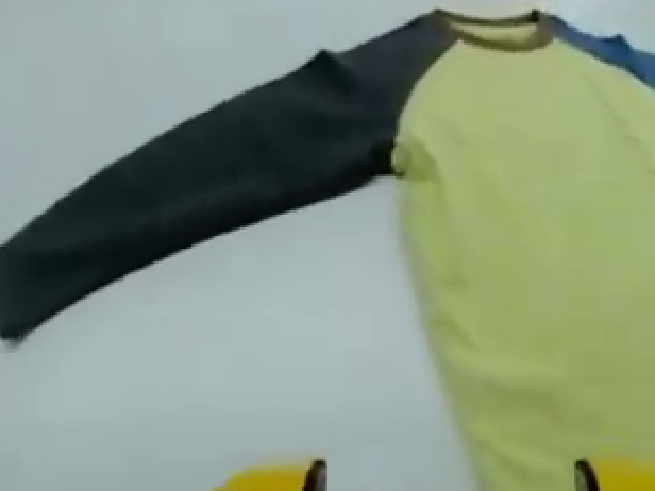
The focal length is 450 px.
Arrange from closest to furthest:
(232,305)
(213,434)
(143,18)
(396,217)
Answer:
(213,434) < (232,305) < (396,217) < (143,18)

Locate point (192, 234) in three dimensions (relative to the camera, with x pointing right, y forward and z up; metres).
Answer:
(-0.087, 0.280, 0.007)

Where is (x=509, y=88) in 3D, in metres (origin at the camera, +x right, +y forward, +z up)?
(0.149, 0.348, 0.138)

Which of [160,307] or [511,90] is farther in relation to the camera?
[511,90]

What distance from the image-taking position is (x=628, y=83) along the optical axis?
0.360m

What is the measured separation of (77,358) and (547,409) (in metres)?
0.272

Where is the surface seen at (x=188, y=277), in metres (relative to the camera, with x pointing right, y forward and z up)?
(-0.085, 0.265, -0.018)

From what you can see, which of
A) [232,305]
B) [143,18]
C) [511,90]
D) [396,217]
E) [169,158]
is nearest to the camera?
[232,305]

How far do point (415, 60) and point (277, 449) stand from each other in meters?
0.323

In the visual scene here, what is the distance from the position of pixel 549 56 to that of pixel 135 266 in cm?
40.6

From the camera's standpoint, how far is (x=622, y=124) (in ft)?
1.067

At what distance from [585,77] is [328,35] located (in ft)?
0.829

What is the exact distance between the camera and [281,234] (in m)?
0.277

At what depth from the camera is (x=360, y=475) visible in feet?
0.651

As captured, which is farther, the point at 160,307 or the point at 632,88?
the point at 632,88

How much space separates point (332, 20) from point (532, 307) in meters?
0.343

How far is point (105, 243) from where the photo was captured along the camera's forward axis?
27.7cm

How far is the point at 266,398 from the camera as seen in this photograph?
223 mm

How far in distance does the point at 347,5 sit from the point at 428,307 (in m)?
0.355

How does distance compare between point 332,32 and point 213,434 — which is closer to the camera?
point 213,434

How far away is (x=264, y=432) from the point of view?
21.3cm

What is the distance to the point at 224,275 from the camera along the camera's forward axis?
264 millimetres

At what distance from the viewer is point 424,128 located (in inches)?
12.29
